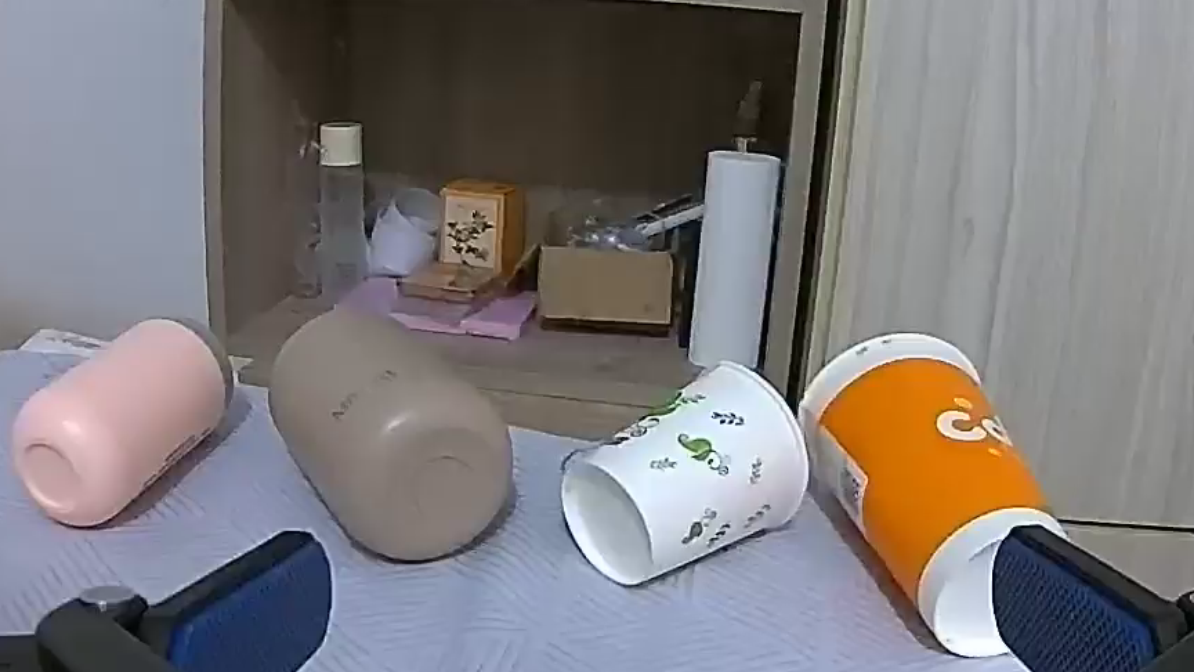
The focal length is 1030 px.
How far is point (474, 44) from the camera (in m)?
1.021
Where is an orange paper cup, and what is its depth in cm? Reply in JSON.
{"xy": [927, 480], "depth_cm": 37.6}
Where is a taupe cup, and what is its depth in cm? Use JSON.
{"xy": [393, 433], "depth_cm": 36.4}
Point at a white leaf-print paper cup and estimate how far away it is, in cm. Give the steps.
Location: (684, 488)
Endpoints: (580, 553), (794, 415)
Size in pixels = √((794 - 580)² + (553 - 415)²) = 255 px
Physical size ≈ 10.2 cm
Distance = focal length × physical size / size in pixels = 1030 × 10.2 / 255 = 41.2 cm
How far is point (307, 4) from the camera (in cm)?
91.6
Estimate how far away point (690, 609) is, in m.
0.377
